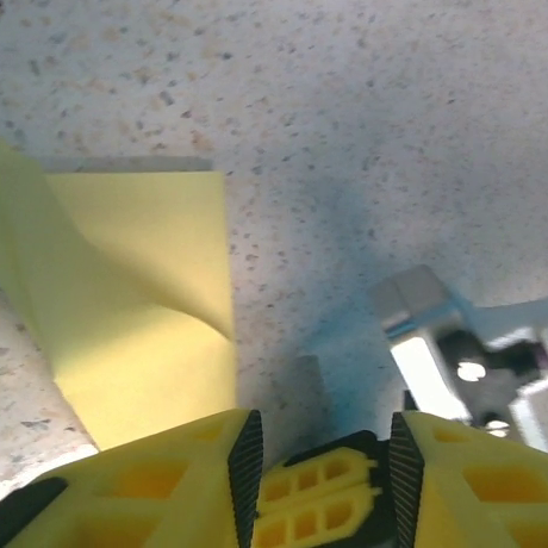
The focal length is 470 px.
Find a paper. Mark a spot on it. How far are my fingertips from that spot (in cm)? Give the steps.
Where the fingertips would meet: pixel (326, 431), depth ≈ 9.3 cm
Paper: pixel (110, 262), depth ≈ 13.3 cm
Ahead = object depth − fingertip depth = 13.3 − 9.3 = 4.0 cm
Right of the fingertips ≈ -6.2 cm
Down from the fingertips ≈ -3.4 cm
Distance = √(ahead² + right² + down²) = √(4.0² + (-6.2)² + (-3.4)²) = 8.1 cm
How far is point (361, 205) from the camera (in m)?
0.213
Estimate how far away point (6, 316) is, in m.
0.116
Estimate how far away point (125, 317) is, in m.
0.138
